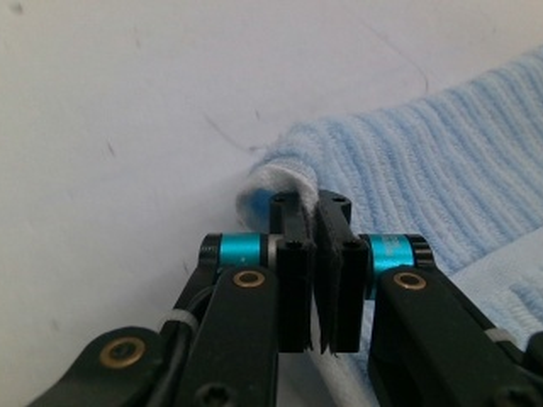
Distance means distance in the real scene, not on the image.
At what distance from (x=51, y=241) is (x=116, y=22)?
128 mm

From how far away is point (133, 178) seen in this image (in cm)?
13.5

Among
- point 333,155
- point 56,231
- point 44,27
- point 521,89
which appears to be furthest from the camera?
point 521,89

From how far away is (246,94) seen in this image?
0.178 meters

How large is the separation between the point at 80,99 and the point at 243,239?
11.1 centimetres

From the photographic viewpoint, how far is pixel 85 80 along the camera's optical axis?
15.8 centimetres

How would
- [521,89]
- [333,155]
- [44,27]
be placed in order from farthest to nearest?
[521,89] → [44,27] → [333,155]

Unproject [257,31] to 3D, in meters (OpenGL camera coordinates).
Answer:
(-0.009, 0.100, -0.213)

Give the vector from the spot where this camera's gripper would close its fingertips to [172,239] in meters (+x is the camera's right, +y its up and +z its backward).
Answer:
(-0.043, -0.005, -0.010)

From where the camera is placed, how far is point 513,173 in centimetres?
18.2

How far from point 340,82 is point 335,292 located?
0.498 ft

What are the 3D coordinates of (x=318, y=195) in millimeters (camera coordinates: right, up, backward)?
(13, 2, -106)

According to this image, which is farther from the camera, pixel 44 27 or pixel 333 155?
pixel 44 27

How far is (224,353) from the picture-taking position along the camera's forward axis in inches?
2.08

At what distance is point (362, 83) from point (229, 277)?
6.63 inches

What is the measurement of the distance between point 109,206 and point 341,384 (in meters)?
0.092

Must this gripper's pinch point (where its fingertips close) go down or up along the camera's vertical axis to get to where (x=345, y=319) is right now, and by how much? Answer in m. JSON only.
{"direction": "down", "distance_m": 0.018}

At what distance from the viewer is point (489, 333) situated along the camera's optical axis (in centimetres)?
6.1

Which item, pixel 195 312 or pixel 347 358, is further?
pixel 347 358

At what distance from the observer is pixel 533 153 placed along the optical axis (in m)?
0.193

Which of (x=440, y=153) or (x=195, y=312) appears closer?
(x=195, y=312)

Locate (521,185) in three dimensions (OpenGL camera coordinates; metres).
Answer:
(0.122, 0.009, -0.179)

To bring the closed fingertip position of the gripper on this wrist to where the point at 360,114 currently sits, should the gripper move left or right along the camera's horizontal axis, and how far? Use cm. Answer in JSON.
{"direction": "right", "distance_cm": 3.3}

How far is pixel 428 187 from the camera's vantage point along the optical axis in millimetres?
163

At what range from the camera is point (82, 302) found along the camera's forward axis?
0.106 meters

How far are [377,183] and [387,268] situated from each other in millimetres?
85

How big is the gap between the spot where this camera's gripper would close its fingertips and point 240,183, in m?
0.041
